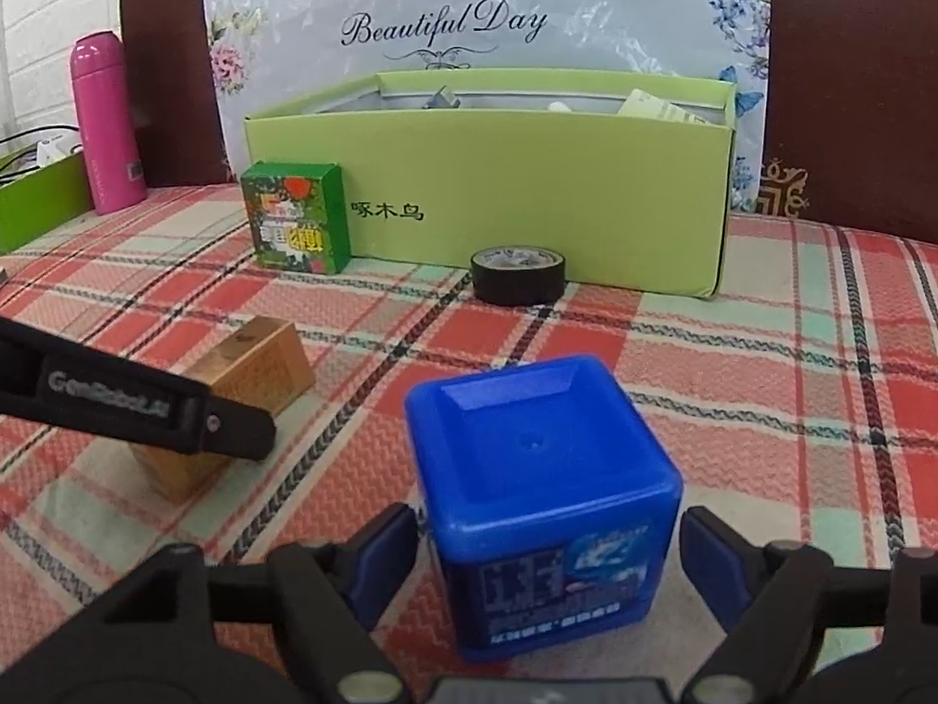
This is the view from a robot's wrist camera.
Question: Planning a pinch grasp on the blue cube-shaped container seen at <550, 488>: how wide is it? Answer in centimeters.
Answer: 4.7 cm.

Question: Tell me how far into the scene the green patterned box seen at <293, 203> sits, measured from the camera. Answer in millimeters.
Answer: 306 mm.

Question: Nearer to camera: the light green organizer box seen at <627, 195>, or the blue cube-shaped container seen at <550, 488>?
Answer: The blue cube-shaped container.

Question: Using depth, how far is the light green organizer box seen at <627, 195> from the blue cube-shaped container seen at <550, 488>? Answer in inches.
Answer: 7.7 in.

